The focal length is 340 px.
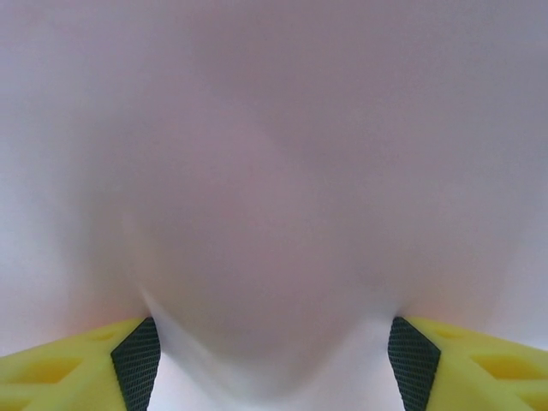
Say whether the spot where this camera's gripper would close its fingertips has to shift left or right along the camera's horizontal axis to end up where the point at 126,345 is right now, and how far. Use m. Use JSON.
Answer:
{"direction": "left", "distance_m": 0.034}

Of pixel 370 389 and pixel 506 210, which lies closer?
pixel 506 210

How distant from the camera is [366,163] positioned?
0.073 m

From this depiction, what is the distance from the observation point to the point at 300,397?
0.104 m

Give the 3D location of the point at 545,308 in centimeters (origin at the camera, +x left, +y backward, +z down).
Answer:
(-7.3, -8.8, 2.7)

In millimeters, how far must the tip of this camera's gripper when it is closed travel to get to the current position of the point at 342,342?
19

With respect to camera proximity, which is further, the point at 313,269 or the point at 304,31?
the point at 313,269

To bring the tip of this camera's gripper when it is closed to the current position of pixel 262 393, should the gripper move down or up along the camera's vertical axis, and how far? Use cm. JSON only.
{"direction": "down", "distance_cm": 2.3}

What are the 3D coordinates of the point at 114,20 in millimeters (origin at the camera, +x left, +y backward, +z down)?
(29, -62, -35)

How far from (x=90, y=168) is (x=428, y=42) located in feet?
0.242

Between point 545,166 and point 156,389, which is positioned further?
point 156,389

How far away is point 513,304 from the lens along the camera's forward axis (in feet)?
0.288

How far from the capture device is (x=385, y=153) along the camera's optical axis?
7.2 cm

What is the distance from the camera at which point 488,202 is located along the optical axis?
0.249ft

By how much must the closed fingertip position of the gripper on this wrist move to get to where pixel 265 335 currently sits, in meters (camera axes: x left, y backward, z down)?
(0.003, 0.000, 0.001)

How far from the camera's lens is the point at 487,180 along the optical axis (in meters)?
0.074

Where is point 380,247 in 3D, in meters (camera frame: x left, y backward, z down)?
(-0.027, -0.081, 0.010)

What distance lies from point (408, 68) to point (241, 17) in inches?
1.30

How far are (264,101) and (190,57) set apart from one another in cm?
1.6

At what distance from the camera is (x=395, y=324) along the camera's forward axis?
0.090 meters

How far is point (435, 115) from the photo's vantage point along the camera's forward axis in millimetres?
68

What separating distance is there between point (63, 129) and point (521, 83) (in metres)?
0.093

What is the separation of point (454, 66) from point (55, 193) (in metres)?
0.089

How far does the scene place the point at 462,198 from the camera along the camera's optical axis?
0.248 feet

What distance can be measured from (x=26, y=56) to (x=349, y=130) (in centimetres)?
6.5
